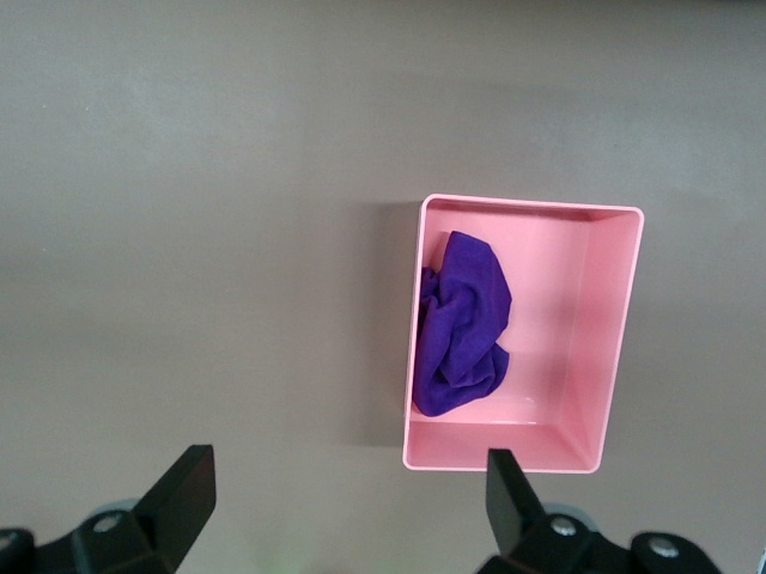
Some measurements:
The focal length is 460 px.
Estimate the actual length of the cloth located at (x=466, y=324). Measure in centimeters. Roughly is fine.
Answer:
23 cm
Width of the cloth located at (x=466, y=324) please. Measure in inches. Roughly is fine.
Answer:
4 in
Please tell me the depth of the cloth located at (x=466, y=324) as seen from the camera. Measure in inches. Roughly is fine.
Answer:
23 in
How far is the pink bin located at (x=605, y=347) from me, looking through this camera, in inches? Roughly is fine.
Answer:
22 in
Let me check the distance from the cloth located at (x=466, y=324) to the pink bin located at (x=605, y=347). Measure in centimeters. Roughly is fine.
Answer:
17 cm
